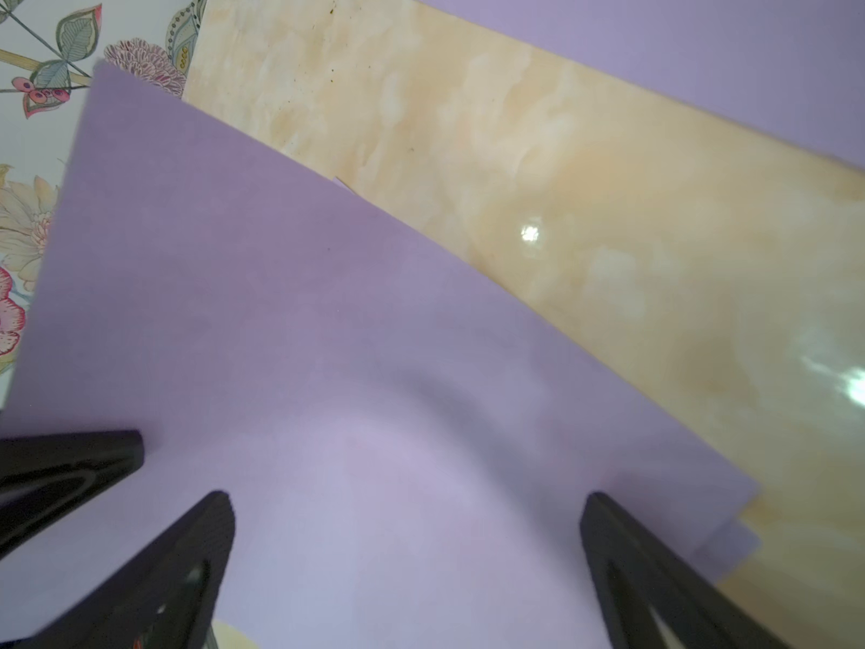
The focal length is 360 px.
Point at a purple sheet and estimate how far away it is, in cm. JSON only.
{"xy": [219, 320], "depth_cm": 11.0}
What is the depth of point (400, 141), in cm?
16.6
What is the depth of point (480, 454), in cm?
12.4
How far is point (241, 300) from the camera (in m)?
0.11
